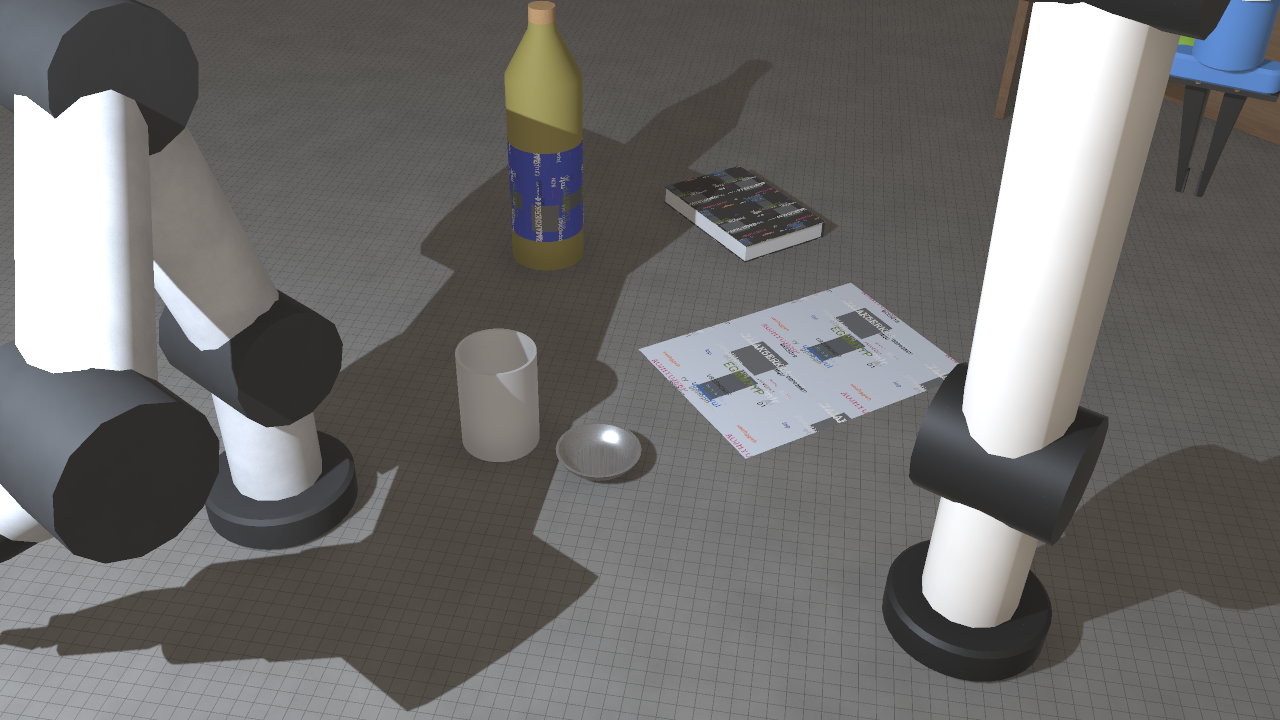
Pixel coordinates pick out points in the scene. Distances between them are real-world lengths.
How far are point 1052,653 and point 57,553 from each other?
848mm

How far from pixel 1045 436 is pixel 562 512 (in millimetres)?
449

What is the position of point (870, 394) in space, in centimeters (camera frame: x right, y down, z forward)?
(24.3, 3.6, 121.7)

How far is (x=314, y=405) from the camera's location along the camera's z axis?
97.0cm

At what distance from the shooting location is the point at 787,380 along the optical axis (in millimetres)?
1233

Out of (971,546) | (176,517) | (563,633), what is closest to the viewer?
(176,517)

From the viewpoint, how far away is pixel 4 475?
0.649 m

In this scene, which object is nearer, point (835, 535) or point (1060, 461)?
point (1060, 461)

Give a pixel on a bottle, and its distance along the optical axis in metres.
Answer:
(545, 146), 1.308 metres

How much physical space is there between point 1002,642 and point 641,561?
30.6 centimetres

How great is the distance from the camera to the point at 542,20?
1.253 metres

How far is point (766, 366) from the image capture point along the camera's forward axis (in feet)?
4.112

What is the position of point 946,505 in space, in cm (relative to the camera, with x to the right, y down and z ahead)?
(23.4, 11.1, 88.2)

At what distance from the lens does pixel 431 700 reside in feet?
2.913

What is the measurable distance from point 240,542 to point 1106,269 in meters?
0.736

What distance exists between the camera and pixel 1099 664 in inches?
36.68

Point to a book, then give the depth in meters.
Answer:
(743, 213), 1.485 meters

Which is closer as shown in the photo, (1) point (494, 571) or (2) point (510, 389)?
(1) point (494, 571)

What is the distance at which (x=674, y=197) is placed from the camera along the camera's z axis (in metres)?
1.530
